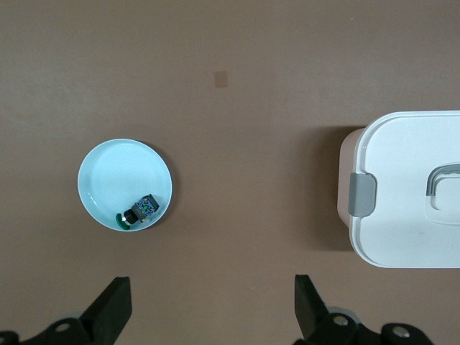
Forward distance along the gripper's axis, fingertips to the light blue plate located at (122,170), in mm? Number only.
396
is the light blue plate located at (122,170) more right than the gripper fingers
No.
